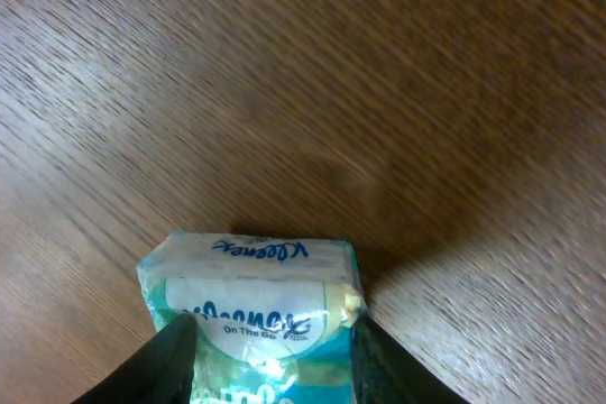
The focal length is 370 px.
1. Which direction and how far sideways to align the fingertips with the packet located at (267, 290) (centimeters)?
Roughly 0.1 cm to the left.
2. To aim straight at the packet, how far up or down in the end effector's frame should the gripper travel (centimeters)?
Shift 2.0 cm up to line up.
